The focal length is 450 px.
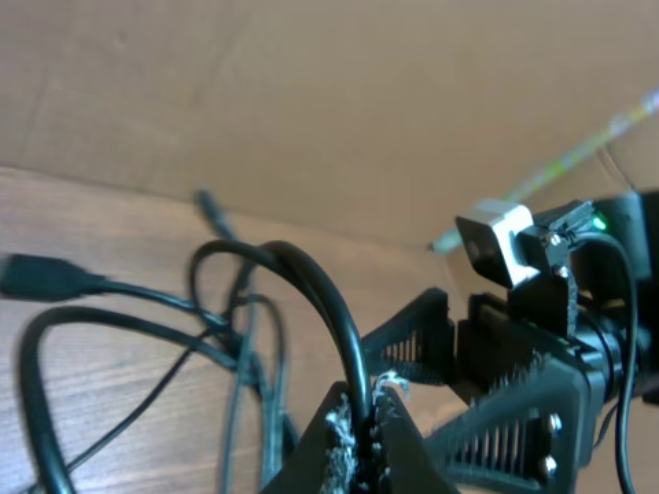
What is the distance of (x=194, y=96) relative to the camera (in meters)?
0.565

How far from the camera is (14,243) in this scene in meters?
0.536

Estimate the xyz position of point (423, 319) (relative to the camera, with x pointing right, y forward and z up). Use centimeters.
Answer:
(5.9, 27.6, -4.5)

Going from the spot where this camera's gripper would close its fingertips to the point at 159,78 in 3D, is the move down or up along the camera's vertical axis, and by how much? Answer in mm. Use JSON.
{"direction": "up", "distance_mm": 228}

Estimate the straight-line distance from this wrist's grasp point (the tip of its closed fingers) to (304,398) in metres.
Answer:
0.589

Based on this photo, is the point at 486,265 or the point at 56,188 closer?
the point at 486,265

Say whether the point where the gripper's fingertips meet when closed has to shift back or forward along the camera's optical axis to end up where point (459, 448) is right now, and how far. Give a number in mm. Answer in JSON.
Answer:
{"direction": "forward", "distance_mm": 86}

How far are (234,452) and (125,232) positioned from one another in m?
0.322

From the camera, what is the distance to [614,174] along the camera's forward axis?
33.64 inches

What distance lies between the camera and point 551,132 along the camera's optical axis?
81.6 centimetres

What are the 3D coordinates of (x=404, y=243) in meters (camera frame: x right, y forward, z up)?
(0.179, 1.052, 0.008)

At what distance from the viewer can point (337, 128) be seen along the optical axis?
67.2 centimetres

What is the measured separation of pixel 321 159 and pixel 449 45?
25.5 centimetres

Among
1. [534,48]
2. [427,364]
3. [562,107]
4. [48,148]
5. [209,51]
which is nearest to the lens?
[427,364]

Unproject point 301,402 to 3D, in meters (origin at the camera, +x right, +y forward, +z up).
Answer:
(-0.039, 0.646, -0.224)

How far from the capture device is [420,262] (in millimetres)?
1056

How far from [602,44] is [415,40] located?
32.2 cm

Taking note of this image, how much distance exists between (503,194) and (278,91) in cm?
61.0

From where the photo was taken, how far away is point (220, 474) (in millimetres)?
527

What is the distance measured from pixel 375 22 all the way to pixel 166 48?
0.790 feet

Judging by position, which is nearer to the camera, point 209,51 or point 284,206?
point 209,51

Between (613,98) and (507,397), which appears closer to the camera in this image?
(507,397)

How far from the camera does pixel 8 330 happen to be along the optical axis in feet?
1.596

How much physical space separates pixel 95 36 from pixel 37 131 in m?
0.152

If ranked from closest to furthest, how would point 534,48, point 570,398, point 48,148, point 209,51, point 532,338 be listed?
1. point 570,398
2. point 532,338
3. point 209,51
4. point 48,148
5. point 534,48

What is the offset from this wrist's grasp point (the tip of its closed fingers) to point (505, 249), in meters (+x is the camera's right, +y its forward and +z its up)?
(0.077, 0.114, 0.033)

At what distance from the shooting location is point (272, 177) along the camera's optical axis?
73.2 centimetres
